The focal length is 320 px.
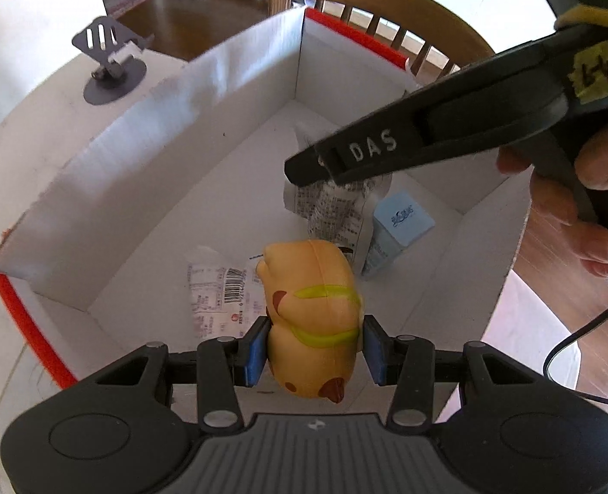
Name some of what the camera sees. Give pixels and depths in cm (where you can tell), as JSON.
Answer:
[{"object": "barcode", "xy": [234, 286], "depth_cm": 18.6}, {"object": "small light-blue carton", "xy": [398, 227], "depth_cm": 17.7}, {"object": "white cardboard box", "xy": [233, 102], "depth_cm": 21.8}, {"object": "yellow-orange squishy animal toy", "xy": [314, 300], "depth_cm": 11.5}, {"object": "crumpled printed packet", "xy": [332, 210]}]

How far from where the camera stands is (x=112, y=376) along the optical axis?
0.239ft

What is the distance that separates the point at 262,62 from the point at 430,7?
1.285ft

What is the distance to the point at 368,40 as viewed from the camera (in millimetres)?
195

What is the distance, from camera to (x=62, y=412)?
0.050m

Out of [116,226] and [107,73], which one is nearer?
[116,226]

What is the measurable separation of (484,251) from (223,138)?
0.679 feet

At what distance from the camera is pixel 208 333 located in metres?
0.174

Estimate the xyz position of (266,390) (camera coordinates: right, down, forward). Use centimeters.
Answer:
(-2.5, 9.3, 19.5)

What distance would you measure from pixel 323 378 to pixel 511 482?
3.30 inches

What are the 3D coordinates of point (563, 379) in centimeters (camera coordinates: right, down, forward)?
(25.9, 13.4, 22.4)

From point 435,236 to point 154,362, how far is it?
23.7 cm

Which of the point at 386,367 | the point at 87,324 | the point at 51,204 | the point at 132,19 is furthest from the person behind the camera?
the point at 132,19

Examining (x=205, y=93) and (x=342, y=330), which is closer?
(x=342, y=330)

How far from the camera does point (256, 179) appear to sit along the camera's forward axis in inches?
10.10

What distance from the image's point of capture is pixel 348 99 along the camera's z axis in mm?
248

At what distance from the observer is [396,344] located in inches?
3.89

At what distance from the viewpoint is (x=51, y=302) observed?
6.07 inches
